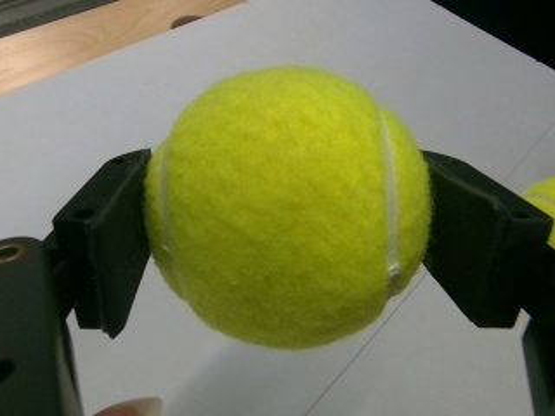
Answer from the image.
Which one's nearer, the spot at pixel 548,392 or the spot at pixel 2,19?

spot at pixel 548,392

How far are the spot at pixel 375,30 and the spot at pixel 458,335 from each other, in meters? Number only.

0.315

Which would the camera see as farther away: the spot at pixel 420,52 or the spot at pixel 13,297?

spot at pixel 420,52

Range to the spot at pixel 375,30, in meters? Number only.

0.401

Find the real distance, not the image one, between the spot at pixel 13,297 and the spot at pixel 554,188. Answer in meters. Number only.

0.272

Depth to the spot at pixel 458,335, please. Answer in meters. Number only.

0.227

